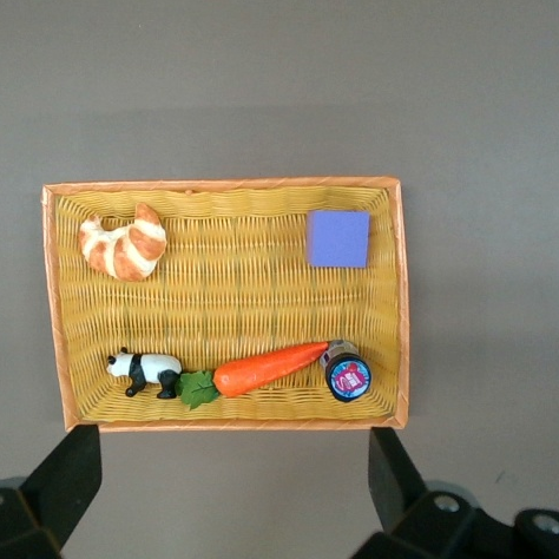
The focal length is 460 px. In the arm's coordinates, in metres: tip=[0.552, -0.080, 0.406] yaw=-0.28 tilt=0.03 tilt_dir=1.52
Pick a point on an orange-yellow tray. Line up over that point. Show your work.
Orange-yellow tray: at (225, 185)
Going straight down, the gripper lands at: (258, 313)
Error right in the image ≈ -0.030 m
Error up in the image ≈ 0.147 m
Image right, in the arm's axes = (cos(yaw), sin(yaw)) = (cos(-0.28), sin(-0.28)) = (0.961, -0.276)
Image up, in the arm's axes = (-sin(yaw), cos(yaw)) = (0.276, 0.961)
Move = error right · image right + error up · image up = -0.030 · (0.961, -0.276) + 0.147 · (0.276, 0.961) = (0.012, 0.150) m
Target = tip + move = (0.552, -0.080) + (0.012, 0.150) = (0.564, 0.070) m
Length of the move = √(0.012² + 0.150²) = 0.150 m
Lined up to begin with (within 0.02 m)? 0.150 ≥ 0.02, so no
